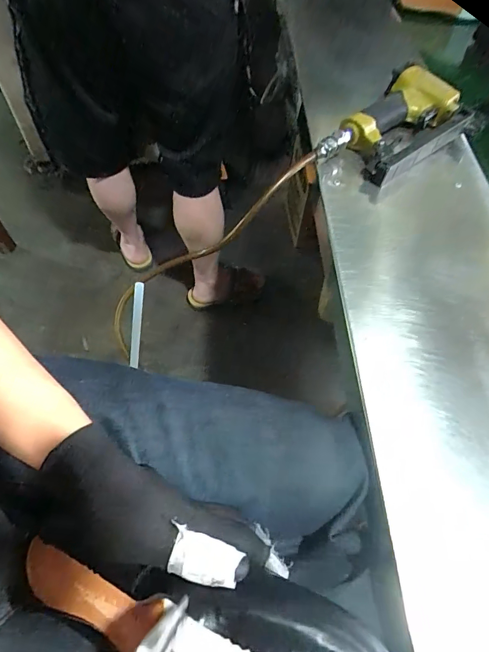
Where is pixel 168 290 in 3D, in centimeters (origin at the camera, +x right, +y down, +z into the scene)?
(-24.6, -11.5, 125.4)

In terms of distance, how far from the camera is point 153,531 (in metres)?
0.239

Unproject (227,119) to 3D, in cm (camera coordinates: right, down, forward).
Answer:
(-4.0, -49.5, 93.0)

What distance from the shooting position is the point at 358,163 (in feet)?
1.709

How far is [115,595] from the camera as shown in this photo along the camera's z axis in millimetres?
261

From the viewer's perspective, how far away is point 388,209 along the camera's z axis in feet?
1.666

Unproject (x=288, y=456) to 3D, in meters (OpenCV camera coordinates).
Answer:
(0.038, 0.111, 0.328)

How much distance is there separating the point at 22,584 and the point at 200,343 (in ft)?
3.241

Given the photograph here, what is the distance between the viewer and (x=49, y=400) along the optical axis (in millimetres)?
265

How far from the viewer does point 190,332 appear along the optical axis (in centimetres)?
127.6

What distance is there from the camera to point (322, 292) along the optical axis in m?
1.230

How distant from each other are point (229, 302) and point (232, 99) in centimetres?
58.7

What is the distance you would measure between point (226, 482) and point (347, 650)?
0.456ft

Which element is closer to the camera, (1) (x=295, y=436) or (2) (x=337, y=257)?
(1) (x=295, y=436)

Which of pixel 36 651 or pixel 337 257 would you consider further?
pixel 337 257

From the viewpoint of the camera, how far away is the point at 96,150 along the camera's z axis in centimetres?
88.3

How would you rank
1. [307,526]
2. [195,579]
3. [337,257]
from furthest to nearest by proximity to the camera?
[337,257] > [307,526] > [195,579]

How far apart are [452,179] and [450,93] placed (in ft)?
0.386

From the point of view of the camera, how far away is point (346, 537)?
32.7 cm

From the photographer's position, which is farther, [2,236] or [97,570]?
[2,236]

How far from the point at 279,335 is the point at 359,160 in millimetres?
805

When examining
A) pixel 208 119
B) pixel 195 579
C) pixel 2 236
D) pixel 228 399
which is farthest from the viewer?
pixel 2 236

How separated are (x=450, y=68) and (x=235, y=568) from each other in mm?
1271
